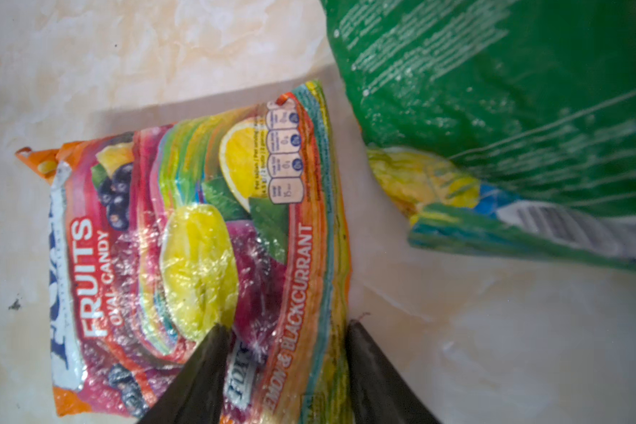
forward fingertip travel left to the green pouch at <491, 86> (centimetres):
0.8
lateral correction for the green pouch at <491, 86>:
right
